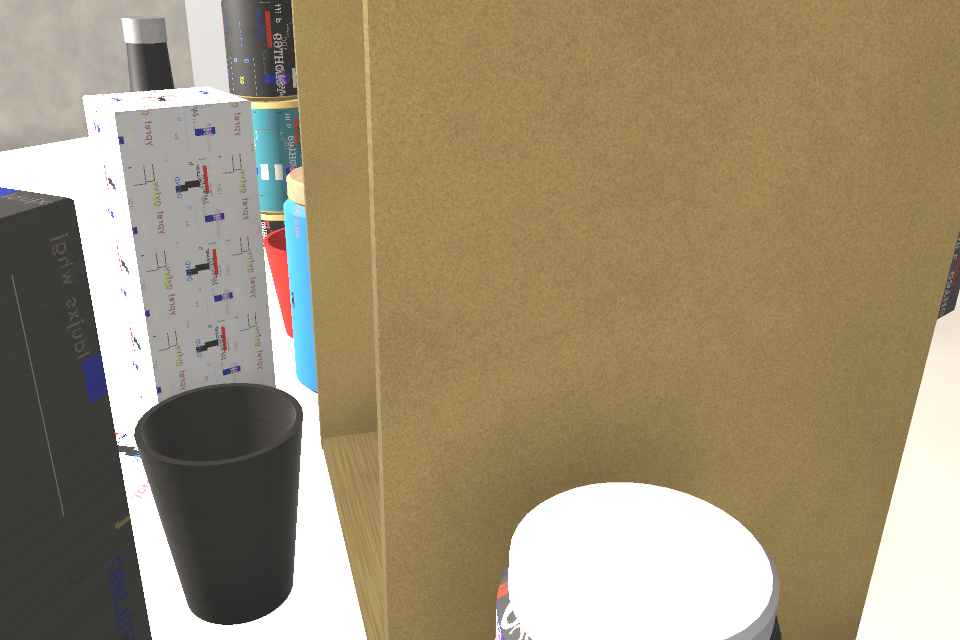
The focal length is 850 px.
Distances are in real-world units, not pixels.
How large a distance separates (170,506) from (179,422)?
4.9cm

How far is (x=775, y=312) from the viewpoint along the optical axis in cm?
29.2

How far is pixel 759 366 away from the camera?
0.299m

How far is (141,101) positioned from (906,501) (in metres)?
0.494

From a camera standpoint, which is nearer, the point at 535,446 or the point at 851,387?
the point at 535,446

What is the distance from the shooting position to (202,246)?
51.3 centimetres

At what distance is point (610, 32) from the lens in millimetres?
236

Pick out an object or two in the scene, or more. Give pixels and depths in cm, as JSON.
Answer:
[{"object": "box", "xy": [183, 237], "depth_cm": 50.4}]

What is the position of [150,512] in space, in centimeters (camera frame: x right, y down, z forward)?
(-17.7, 10.4, 45.7)

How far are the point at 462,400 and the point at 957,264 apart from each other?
60.2 cm

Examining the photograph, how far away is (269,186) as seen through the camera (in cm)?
83.0

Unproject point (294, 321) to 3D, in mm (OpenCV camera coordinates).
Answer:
(-124, 1, 568)

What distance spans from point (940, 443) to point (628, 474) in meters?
0.336

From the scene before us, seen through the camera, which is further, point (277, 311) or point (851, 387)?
point (277, 311)

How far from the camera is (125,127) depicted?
18.28 inches

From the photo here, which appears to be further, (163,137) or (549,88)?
(163,137)

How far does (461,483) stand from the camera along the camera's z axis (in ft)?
0.926

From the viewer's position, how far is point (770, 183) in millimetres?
271
